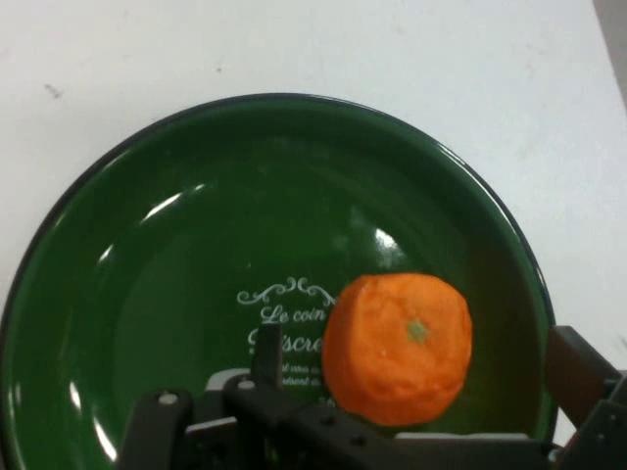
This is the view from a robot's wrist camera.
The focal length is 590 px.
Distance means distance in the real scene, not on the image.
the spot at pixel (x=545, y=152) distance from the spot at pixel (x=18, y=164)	26.4 cm
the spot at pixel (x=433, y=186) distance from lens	27.7 cm
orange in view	True
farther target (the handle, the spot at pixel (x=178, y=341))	Handle not visible
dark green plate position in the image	(x=176, y=283)
